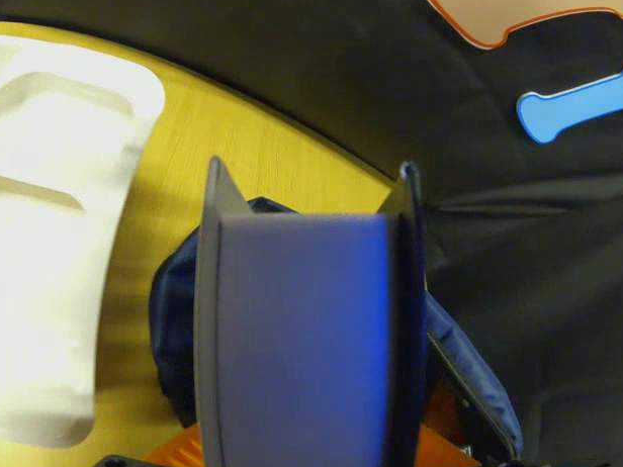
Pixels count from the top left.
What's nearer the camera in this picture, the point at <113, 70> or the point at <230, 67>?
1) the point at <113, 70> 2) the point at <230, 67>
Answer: 1
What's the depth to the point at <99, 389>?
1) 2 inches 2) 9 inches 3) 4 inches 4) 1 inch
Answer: 2
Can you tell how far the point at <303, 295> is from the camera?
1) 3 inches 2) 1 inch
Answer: 1
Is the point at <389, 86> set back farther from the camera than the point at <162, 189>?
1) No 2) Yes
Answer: 2
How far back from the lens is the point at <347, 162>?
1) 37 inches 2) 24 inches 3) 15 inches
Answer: 2
